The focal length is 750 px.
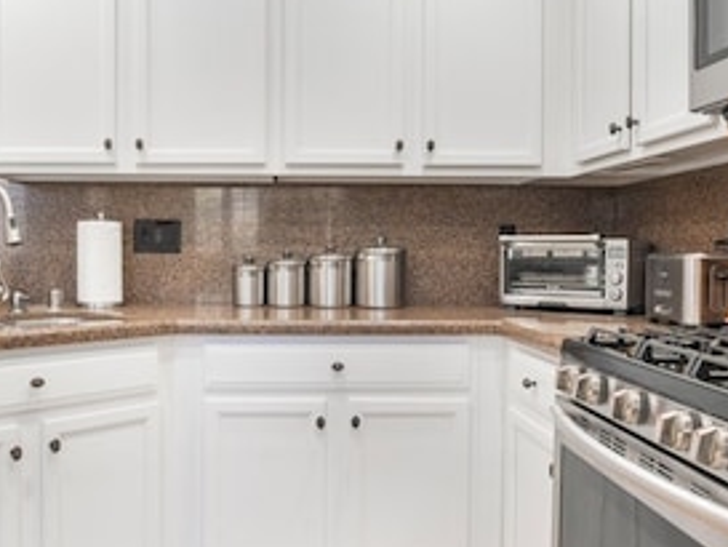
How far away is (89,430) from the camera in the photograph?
6.61 ft

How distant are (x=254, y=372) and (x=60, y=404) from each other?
56 cm

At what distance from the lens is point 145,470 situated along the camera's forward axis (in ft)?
7.06

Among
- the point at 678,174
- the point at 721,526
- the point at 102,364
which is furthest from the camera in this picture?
the point at 678,174

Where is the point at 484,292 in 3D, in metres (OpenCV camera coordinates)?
(0.46, 0.08, 2.92)

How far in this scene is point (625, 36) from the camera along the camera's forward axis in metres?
2.19

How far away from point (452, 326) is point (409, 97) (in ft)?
2.77

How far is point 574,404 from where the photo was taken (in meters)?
1.54

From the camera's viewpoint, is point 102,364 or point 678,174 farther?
point 678,174

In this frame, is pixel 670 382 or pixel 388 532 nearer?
pixel 670 382

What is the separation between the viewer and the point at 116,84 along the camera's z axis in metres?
2.53

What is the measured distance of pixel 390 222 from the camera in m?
2.90

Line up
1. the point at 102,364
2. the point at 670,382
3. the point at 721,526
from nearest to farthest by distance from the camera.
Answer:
1. the point at 721,526
2. the point at 670,382
3. the point at 102,364

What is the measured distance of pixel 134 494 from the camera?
2.12 meters

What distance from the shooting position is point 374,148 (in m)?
2.59

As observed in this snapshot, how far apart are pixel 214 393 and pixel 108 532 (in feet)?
1.62

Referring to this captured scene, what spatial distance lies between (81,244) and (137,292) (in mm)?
323

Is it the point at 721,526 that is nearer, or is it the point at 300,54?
the point at 721,526

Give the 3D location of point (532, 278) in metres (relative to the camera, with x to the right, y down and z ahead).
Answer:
(0.56, 0.02, 2.55)

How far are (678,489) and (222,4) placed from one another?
212 centimetres

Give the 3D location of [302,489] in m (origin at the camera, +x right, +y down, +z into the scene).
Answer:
(-0.19, 0.66, 2.24)

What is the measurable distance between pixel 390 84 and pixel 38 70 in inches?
46.9

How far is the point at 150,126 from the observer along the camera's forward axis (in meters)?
2.54
